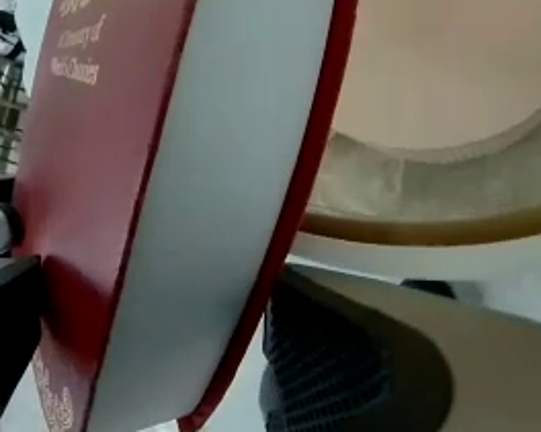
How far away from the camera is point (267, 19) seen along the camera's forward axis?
5.4 centimetres

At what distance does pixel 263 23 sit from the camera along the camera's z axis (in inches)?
2.14

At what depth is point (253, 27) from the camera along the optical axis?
54mm

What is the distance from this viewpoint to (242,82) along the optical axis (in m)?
0.057

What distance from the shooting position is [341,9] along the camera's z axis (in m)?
0.063

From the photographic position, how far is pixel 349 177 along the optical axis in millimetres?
564

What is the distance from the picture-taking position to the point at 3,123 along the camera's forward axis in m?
1.220

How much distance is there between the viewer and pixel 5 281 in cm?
6.1

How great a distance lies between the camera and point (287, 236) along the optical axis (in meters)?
0.080
